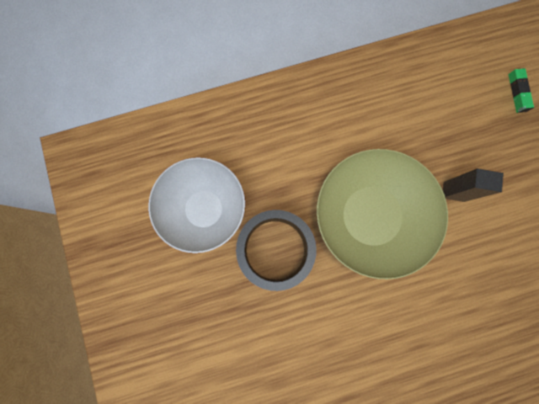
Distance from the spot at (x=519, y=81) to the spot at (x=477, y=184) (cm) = 20
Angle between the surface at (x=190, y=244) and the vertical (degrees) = 33
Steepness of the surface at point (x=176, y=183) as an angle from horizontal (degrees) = 51
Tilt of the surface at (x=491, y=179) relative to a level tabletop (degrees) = 0
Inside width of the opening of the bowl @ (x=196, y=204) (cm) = 11
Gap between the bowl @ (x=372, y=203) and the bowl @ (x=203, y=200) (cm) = 9
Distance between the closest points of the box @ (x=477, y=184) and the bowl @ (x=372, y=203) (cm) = 2
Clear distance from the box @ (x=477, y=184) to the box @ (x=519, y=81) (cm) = 13
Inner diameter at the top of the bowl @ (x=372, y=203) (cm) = 16
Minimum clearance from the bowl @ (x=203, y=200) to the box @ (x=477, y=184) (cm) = 26
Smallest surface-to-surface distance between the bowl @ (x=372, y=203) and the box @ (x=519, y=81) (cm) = 18
